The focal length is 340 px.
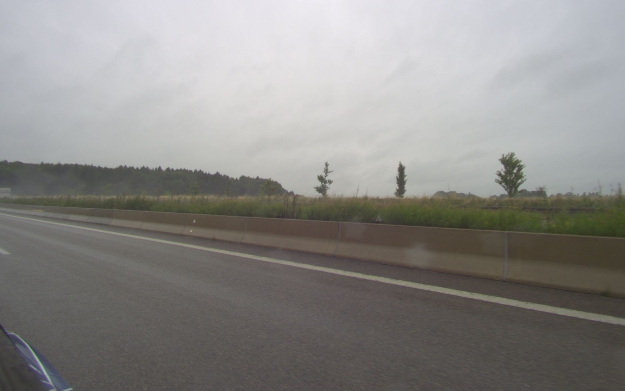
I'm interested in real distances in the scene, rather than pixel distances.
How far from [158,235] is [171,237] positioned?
89cm

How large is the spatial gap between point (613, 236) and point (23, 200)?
4384 cm

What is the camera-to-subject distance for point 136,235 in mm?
13159

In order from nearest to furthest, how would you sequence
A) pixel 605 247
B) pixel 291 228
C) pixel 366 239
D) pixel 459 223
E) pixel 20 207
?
pixel 605 247 < pixel 459 223 < pixel 366 239 < pixel 291 228 < pixel 20 207

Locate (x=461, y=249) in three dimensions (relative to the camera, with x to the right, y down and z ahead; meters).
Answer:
(2.72, 0.95, 6.27)

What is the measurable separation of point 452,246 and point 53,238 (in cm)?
1362

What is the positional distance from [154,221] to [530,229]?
13.2 metres

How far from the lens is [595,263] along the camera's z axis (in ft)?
16.7

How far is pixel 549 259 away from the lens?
5.42 metres

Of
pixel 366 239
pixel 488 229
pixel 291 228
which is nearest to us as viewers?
pixel 488 229

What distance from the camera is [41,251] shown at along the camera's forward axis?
31.4ft

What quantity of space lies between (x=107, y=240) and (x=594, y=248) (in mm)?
12995

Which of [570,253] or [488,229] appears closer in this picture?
[570,253]

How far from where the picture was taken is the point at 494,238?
19.6 feet

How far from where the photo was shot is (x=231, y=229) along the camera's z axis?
10773 millimetres

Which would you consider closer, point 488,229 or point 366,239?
point 488,229

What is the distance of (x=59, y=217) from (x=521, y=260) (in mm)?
26844

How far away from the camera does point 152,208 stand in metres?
16.1

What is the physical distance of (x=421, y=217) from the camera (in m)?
7.14

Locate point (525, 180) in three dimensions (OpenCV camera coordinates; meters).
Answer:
(17.33, -1.22, 28.04)

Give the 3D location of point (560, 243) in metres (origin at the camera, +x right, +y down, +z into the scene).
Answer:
(3.89, 0.74, 5.41)

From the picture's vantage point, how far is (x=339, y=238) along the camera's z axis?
8.11 metres

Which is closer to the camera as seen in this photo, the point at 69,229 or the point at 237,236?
the point at 237,236
